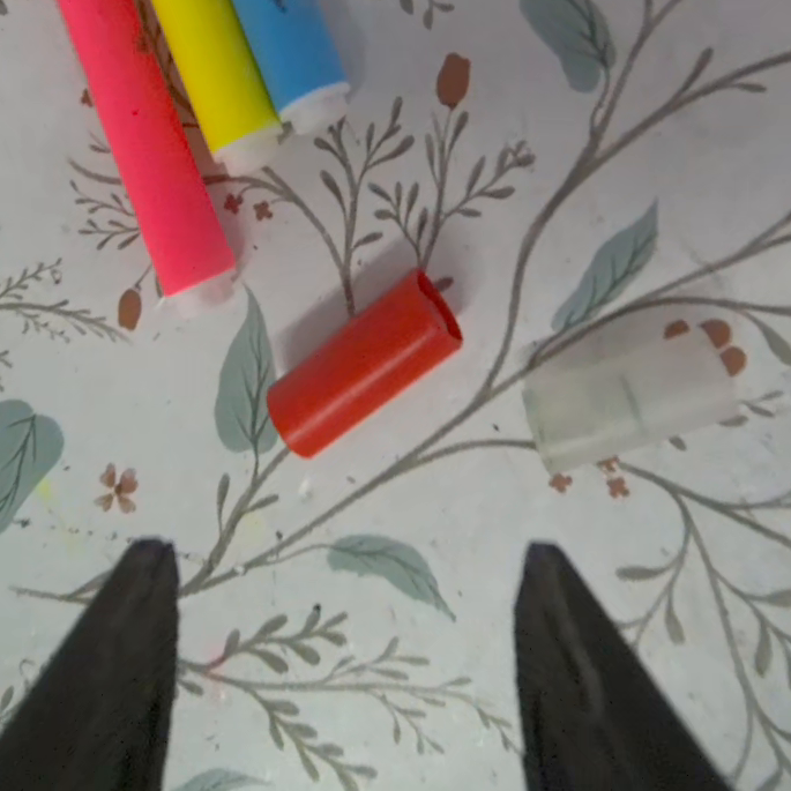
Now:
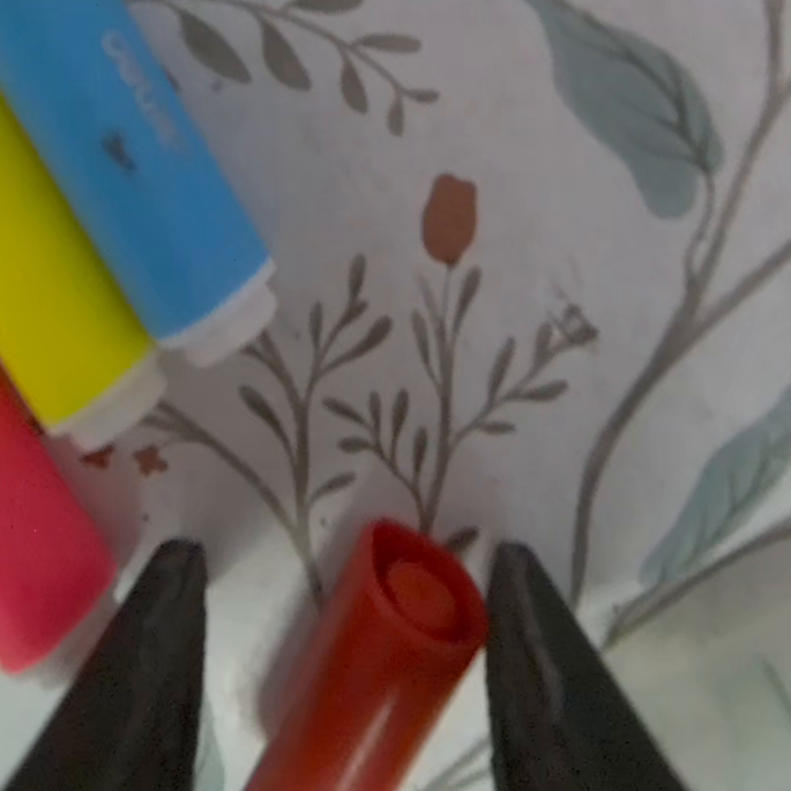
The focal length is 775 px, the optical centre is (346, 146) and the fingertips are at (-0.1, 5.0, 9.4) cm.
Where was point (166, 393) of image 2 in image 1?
[279, 160]
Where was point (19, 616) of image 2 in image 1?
[180, 265]
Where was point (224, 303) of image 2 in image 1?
[320, 88]
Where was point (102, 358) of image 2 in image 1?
[249, 117]
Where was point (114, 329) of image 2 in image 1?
[258, 104]
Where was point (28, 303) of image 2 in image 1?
[216, 81]
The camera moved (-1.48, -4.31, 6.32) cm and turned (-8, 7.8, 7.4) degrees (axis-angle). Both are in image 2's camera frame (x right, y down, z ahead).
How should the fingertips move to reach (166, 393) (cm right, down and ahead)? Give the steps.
Match in image 1: (279, 160)
Lens distortion: small
Without the rotation = (279, 160) rotated by (8, -7.8, -7.4) degrees = (165, 66)
Parallax in y = 66 - 393 = -327 px
Pixels from centre = 66 - 146 = -80 px
Depth = (focal length * move down - pixels from centre * move ahead) / parallax = (775 * (-4.31) - (-80) * 6.32) / (-327) = (-3340.25 - (-505.6)) / (-327) = -2834.65 / (-327) = 8.7 cm
Right of the camera: about -2.0 cm
Down from the camera: about 2.6 cm
From the fingertips = (right, down, depth) - fingertips = (-2.0, 2.6, 8.7) - (-0.1, 5.0, 9.4) = (-1.9, -2.4, -0.7) cm
Between the fingers? no
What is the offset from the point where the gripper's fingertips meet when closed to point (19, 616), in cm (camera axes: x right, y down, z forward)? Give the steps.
Match in image 1: (180, 265)
Lens distortion: small
Without the rotation = (180, 265) rotated by (8, -7.8, -7.4) degrees = (79, 186)
Parallax in y = 186 - 616 = -430 px
Pixels from centre = 186 - 146 = 40 px
Depth = (focal length * move down - pixels from centre * move ahead) / parallax = (775 * (-4.31) - 40 * 6.32) / (-430) = (-3340.25 - 252.8) / (-430) = -3593.05 / (-430) = 8.4 cm
Right of the camera: about -3.5 cm
Down from the camera: about 4.8 cm
From the fingertips = (right, down, depth) - fingertips = (-3.5, 4.8, 8.4) - (-0.1, 5.0, 9.4) = (-3.4, -0.2, -1.0) cm
Between the fingers? maybe
